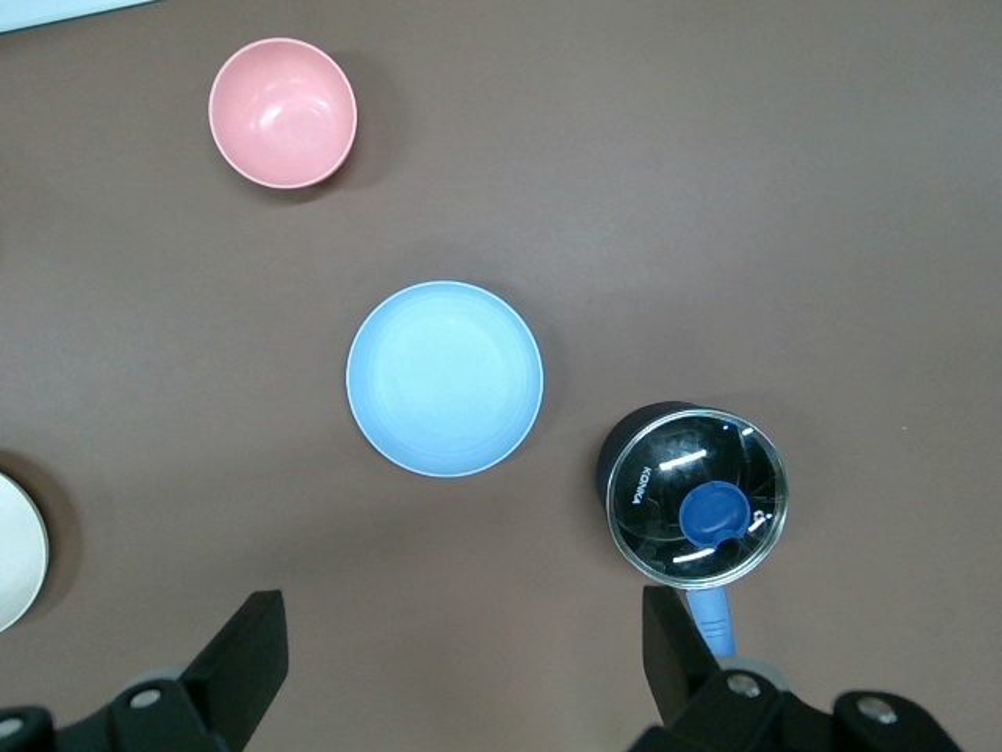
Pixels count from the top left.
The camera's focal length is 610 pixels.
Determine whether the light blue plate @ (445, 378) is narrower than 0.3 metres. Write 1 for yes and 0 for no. 1
